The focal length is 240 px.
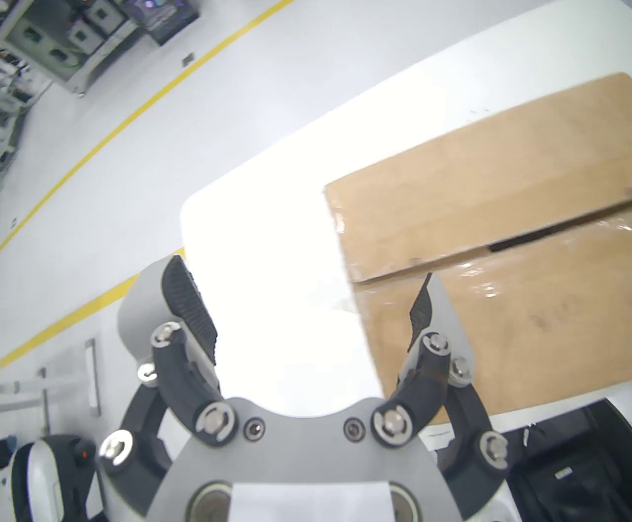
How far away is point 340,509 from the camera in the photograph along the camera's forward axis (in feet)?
0.147

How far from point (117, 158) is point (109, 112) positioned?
652 millimetres

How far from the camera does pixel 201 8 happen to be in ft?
6.074

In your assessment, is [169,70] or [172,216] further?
[169,70]

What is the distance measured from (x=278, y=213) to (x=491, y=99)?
41.2 cm

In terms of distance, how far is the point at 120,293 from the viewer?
1.484 metres

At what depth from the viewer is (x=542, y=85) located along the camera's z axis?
0.338 metres

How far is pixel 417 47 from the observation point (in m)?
1.107

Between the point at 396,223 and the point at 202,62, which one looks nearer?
the point at 396,223

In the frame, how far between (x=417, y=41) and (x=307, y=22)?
2.436 ft

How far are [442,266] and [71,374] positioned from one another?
91.10 inches

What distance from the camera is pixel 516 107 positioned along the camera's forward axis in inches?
7.90

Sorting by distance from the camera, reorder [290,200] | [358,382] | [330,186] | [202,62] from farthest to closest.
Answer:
[202,62] → [290,200] → [358,382] → [330,186]

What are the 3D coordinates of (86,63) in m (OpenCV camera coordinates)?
(-2.235, -2.021, 2.106)

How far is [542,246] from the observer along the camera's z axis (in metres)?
0.174

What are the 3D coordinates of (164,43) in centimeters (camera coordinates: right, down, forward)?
(-127.3, -195.5, 193.2)

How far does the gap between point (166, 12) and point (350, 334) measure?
2866mm

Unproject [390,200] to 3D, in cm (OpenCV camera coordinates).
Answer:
(8.0, -6.0, 22.4)

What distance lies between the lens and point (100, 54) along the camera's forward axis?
207.8 centimetres

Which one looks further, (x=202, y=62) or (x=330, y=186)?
(x=202, y=62)

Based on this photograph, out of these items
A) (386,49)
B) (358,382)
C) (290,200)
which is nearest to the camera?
(358,382)

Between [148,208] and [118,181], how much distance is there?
0.505 metres

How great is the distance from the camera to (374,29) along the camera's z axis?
47.90 inches
